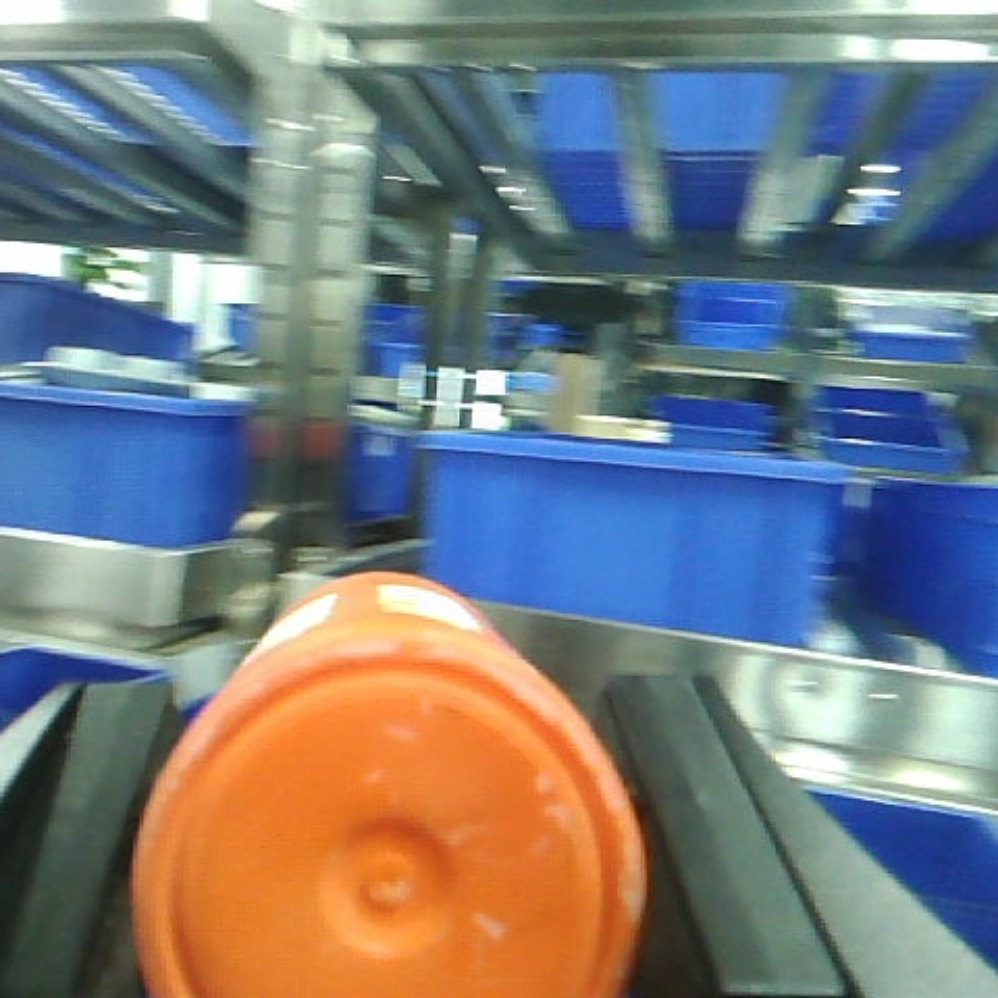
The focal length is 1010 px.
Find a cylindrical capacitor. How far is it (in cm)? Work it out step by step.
Location: (387, 895)
Endpoints: (154, 784), (624, 784)
Size in pixels = 624 - 154 = 470 px
True size ≈ 4.2 cm
Depth = focal length × true size / size in pixels = 1010 × 4.2 / 470 = 9.0 cm
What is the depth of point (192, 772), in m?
0.090
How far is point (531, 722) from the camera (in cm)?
9.0
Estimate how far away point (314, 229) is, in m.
0.956
